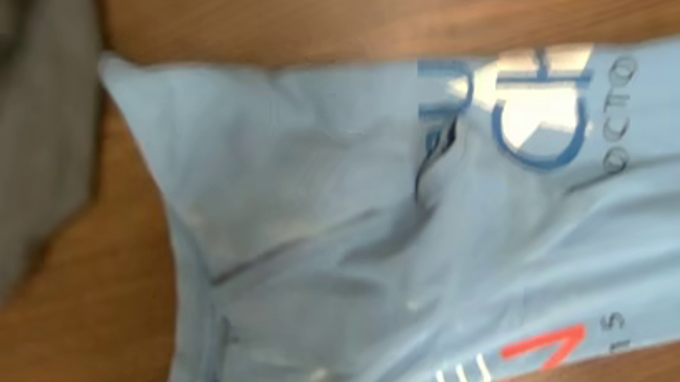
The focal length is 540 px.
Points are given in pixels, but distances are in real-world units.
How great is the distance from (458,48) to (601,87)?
0.088 metres

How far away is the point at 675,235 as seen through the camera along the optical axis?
32.2 cm

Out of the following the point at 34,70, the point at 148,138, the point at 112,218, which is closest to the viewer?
the point at 34,70

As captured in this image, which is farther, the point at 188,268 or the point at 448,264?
the point at 188,268

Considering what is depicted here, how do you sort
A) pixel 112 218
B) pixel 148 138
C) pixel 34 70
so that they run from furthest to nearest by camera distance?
pixel 112 218
pixel 148 138
pixel 34 70

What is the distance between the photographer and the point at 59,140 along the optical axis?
0.283 m

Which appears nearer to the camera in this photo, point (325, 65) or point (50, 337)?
point (325, 65)

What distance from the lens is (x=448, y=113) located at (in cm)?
31.8

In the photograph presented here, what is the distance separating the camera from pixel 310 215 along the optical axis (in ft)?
1.068

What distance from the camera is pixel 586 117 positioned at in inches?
12.45

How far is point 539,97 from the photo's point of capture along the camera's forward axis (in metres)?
0.314

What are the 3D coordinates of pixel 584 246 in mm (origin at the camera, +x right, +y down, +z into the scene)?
(152, 35, 327)

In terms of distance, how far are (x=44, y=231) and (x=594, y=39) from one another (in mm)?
322

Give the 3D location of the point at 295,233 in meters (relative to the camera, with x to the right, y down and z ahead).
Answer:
(-0.027, 0.026, 0.326)

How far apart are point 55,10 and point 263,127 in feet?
0.380

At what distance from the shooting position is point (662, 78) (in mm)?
312

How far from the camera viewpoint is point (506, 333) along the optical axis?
0.337 m

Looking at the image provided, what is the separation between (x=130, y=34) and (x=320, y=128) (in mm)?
117

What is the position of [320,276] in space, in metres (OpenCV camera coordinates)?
(-0.012, 0.052, 0.324)

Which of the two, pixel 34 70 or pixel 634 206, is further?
pixel 634 206

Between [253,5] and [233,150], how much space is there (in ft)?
0.267

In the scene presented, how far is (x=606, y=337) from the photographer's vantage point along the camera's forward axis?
0.335 metres
